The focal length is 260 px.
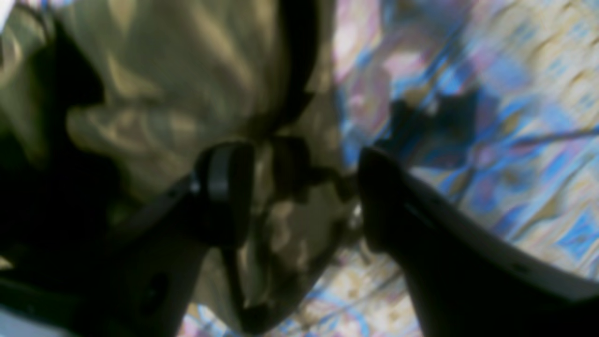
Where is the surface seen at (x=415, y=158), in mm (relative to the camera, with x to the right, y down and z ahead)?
(71, -6, 156)

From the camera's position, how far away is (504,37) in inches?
5.40

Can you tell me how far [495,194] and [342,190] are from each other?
10.0cm

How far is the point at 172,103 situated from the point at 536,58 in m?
0.199

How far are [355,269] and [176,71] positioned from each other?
0.541 feet

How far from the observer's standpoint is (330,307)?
19.0cm

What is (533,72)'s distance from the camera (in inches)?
5.52

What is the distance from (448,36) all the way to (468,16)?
1.4cm

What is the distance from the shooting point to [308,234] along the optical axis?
15.3 cm

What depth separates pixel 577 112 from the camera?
0.472ft

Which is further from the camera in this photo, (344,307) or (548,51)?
(344,307)

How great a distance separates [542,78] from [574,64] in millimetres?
18

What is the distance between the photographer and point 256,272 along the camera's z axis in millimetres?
158

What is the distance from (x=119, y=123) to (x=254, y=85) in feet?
0.252

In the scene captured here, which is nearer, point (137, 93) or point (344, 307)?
point (137, 93)

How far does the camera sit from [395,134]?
0.153 metres

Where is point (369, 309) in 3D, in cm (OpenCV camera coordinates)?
(5.2, 10.4, 18.9)

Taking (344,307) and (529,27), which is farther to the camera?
(344,307)

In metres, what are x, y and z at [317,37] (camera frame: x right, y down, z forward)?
(0.010, -0.072, 0.139)

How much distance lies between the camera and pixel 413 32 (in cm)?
13.9

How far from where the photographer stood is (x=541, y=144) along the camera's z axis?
0.150 m
